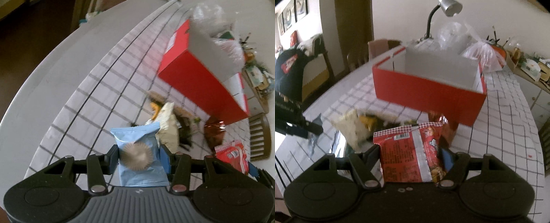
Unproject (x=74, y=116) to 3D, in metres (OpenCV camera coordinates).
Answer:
(-0.101, 0.007, 0.205)

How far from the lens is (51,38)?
1.048m

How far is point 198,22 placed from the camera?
569 millimetres

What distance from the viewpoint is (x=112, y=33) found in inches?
12.41

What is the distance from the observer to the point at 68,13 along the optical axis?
1.239 meters

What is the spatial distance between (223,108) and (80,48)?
14.84 inches

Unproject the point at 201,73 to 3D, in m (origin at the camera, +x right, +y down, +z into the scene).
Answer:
(0.134, -0.081, 0.261)

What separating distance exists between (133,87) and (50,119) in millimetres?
170

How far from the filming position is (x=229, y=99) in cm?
28.0

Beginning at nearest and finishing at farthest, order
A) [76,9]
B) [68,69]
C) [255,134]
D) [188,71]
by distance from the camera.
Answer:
[68,69] → [188,71] → [76,9] → [255,134]

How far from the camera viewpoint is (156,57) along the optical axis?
0.352m

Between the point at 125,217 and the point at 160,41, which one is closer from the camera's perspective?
the point at 125,217

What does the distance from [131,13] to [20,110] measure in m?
0.441

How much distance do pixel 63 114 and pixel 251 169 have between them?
1.216 ft

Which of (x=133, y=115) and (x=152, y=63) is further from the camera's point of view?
(x=152, y=63)

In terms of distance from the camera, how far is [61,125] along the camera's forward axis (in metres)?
0.191

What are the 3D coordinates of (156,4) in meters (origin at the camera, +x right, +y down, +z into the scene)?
(0.094, -0.547, 0.543)

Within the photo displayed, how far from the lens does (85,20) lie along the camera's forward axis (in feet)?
1.931

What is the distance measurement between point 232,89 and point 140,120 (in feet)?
1.251

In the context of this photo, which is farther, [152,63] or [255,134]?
[255,134]

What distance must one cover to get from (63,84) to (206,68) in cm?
27.2

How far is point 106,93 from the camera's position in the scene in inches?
9.73

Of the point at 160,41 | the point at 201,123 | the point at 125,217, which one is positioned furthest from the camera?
the point at 160,41
